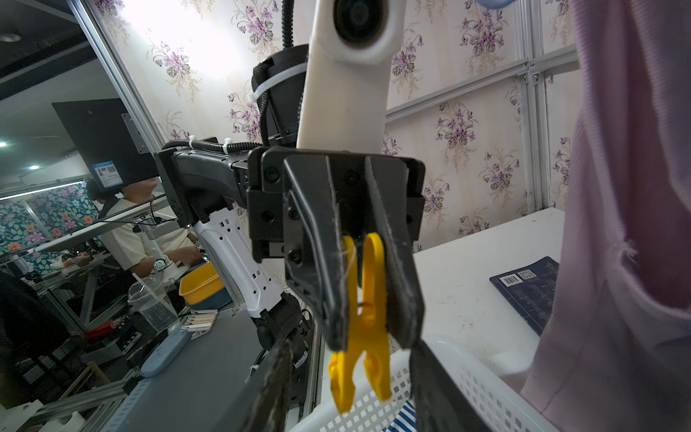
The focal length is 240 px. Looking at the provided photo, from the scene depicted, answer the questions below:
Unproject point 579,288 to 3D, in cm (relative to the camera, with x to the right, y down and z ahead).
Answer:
(17.8, 5.3, 18.5)

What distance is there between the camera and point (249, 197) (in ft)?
0.489

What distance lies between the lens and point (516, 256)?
0.585 meters

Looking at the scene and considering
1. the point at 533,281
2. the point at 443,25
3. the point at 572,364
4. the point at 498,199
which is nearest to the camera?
the point at 572,364

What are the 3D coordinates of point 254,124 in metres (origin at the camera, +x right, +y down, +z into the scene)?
(-0.262, -0.238, 0.683)

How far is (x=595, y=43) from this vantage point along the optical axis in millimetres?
130

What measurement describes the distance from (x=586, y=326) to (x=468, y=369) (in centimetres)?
15.1

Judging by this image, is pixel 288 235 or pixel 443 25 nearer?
pixel 288 235

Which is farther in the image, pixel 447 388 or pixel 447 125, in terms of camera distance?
pixel 447 125

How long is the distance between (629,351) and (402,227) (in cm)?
24.7

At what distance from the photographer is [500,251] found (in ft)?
2.031

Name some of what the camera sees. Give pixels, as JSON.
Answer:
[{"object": "yellow clothespin", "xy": [370, 333]}]

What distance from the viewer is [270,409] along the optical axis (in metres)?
0.063

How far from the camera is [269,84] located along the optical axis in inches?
8.07

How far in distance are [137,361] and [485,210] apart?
1.121m

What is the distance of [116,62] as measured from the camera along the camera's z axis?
1.986 ft

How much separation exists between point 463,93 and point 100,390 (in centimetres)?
124.4

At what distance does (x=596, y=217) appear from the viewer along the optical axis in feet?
0.526
